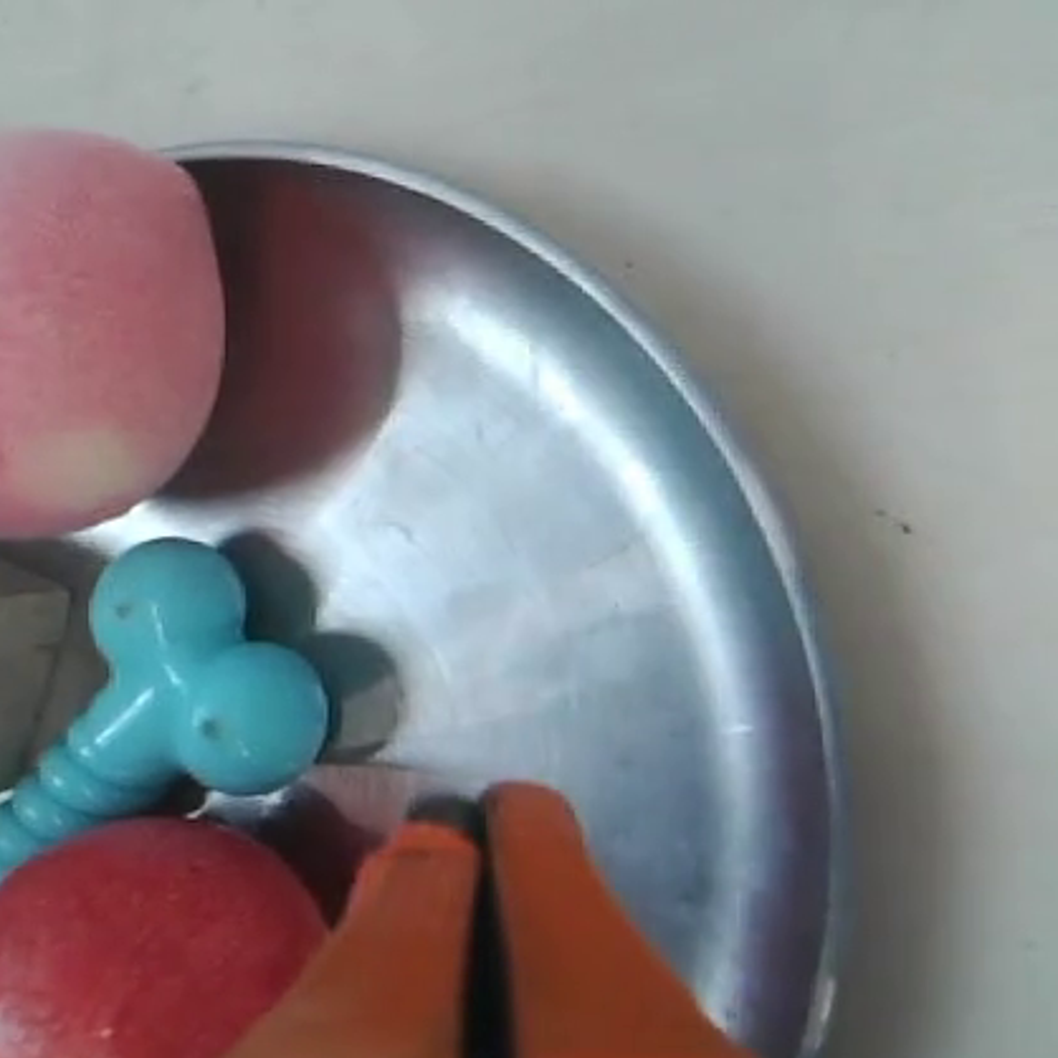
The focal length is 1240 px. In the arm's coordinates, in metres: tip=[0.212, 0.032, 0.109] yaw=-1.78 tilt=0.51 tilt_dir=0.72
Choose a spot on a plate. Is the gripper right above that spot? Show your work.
Plate: pixel (545, 507)
Spot straight below the gripper: (731, 707)
Gap right in the picture ≈ -0.038 m
Gap up in the picture ≈ 0.035 m
Picture right, in the arm's axes = (cos(yaw), sin(yaw)) = (cos(-1.78), sin(-1.78)) = (-0.208, -0.978)
Picture up, in the arm's axes = (-sin(yaw), cos(yaw)) = (0.978, -0.208)
Move = gap right × picture right + gap up × picture up = -0.038 × (-0.208, -0.978) + 0.035 × (0.978, -0.208) = (0.042, 0.030) m
Target = tip + move = (0.212, 0.032) + (0.042, 0.030) = (0.254, 0.062) m
Distance to move = √(0.042² + 0.030²) = 0.052 m
Lined up (within 0.02 m)? 0.052 ≥ 0.02, so no
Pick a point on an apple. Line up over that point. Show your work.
Apple: pixel (87, 985)
Spot straight below the gripper: (731, 707)
Gap right in the picture ≈ -0.092 m
Gap up in the picture ≈ -0.044 m
Picture right, in the arm's axes = (cos(yaw), sin(yaw)) = (cos(-1.78), sin(-1.78)) = (-0.208, -0.978)
Picture up, in the arm's axes = (-sin(yaw), cos(yaw)) = (0.978, -0.208)
Move = gap right × picture right + gap up × picture up = -0.092 × (-0.208, -0.978) + (-0.044) × (0.978, -0.208) = (-0.024, 0.099) m
Target = tip + move = (0.212, 0.032) + (-0.024, 0.099) = (0.188, 0.131) m
Distance to move = √((-0.024)² + 0.099²) = 0.102 m
Already lined up (within 0.02 m)? 0.102 ≥ 0.02, so no
